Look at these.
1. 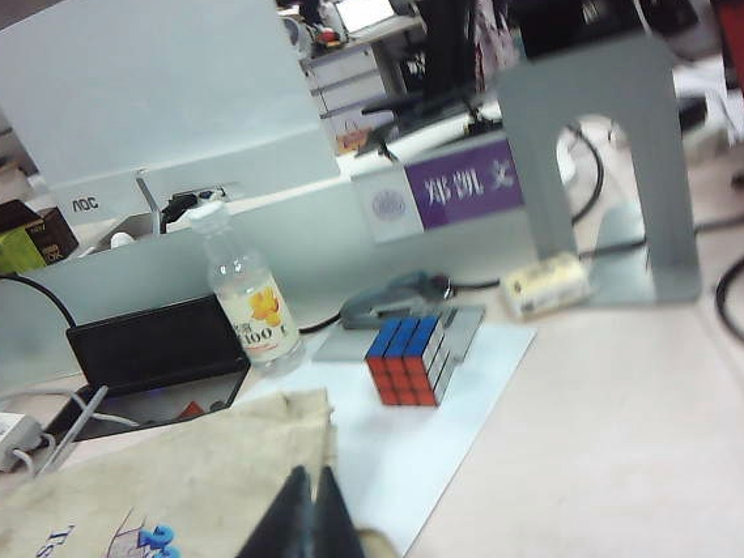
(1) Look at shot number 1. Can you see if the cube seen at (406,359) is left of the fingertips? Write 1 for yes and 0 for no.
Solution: 0
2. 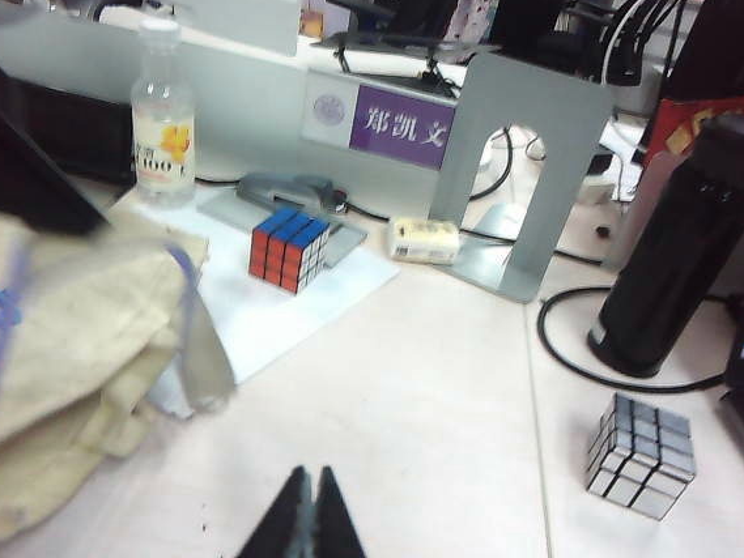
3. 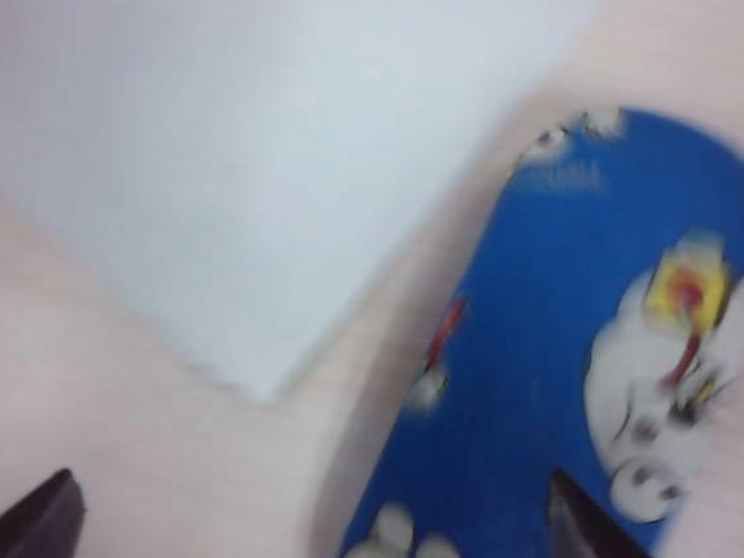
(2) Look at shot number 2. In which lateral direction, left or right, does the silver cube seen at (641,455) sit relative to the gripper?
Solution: Right.
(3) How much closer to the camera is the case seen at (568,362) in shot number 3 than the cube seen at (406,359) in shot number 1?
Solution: 397 millimetres.
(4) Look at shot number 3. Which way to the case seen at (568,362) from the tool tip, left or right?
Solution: Right.
